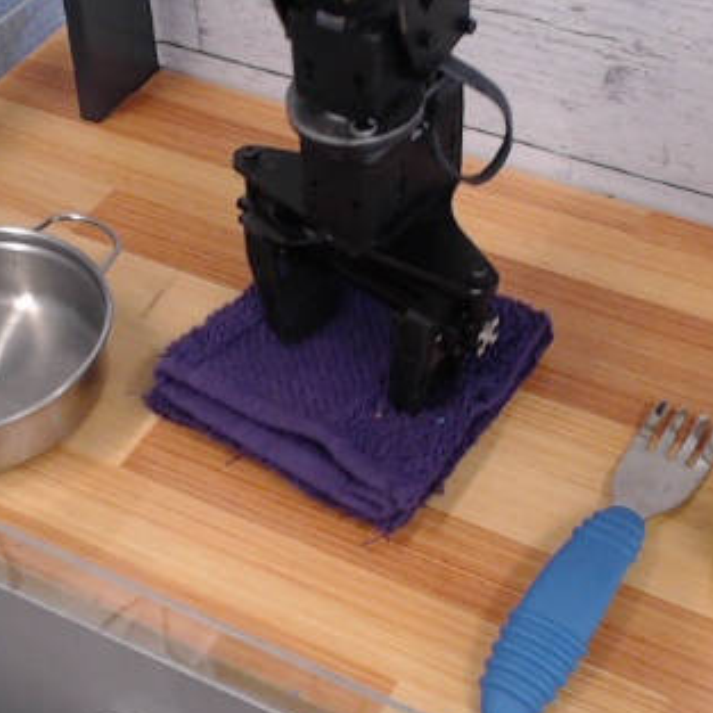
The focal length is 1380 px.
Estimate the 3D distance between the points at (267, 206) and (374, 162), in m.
0.066
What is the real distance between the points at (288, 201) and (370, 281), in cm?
3.6
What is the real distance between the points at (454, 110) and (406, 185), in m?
0.027
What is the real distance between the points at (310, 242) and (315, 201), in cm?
3.0
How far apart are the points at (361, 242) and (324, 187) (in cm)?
2.0
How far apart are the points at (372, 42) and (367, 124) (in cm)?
2.8
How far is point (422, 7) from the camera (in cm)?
36.3
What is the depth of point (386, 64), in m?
0.374
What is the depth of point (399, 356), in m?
0.435
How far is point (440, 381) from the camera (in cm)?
46.3
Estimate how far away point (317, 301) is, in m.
0.486
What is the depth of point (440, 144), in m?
0.420
